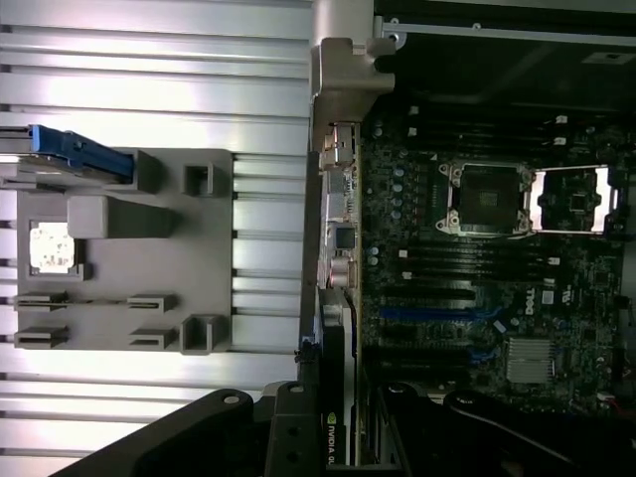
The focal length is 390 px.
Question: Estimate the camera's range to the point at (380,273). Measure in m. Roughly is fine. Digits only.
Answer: 0.39

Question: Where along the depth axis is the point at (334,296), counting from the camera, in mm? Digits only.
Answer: 156

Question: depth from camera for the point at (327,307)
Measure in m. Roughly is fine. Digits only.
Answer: 0.15

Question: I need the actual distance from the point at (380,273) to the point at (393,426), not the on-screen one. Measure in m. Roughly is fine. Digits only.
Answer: 0.30

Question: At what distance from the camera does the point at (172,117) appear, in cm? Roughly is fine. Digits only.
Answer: 40

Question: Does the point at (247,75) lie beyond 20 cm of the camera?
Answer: Yes.

